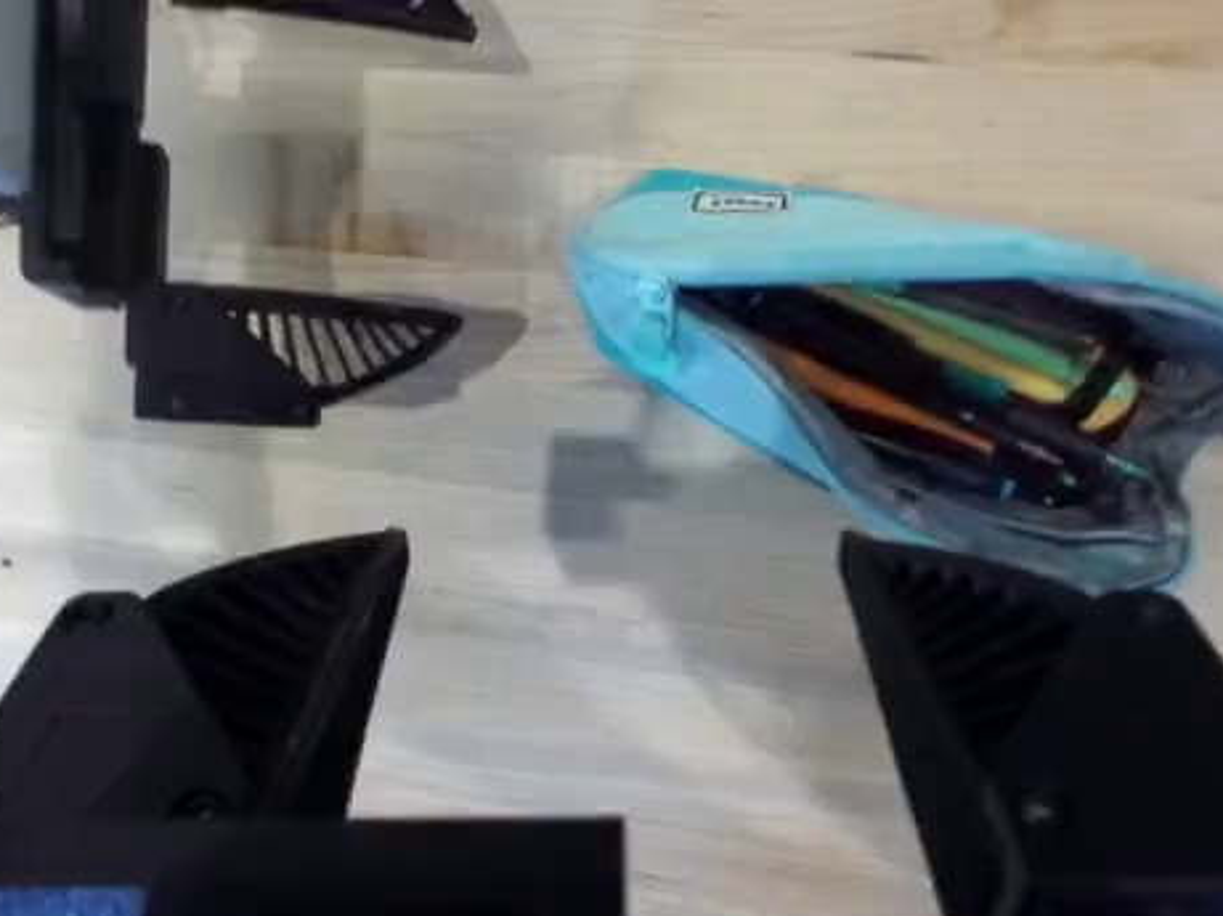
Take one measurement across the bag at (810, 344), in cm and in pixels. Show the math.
Physical size ~ 22.3 cm
Endpoints: (573, 282), (1202, 447)
Apparent size = sqrt((1202 - 573)**2 + (447 - 282)**2) = 650 px
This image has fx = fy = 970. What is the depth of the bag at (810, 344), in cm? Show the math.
Depth = focal length * physical size / apparent size = 970 * 22.3 / 650 = 33.3 cm
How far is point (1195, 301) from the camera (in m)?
0.268
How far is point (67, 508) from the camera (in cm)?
44.2
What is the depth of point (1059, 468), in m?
0.333
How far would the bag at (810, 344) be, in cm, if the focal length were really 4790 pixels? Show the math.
Depth = focal length * physical size / apparent size = 4790 * 22.3 / 650 = 164.3 cm
